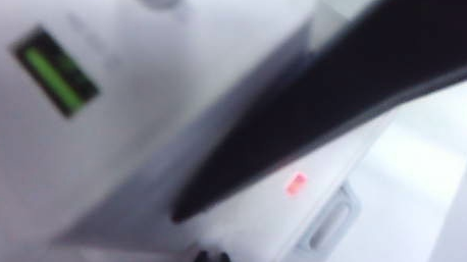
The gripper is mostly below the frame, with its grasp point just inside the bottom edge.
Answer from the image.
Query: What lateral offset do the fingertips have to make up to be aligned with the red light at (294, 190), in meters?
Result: 0.019 m to the right.
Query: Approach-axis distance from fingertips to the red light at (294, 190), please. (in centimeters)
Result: That'd be 3.4 cm.
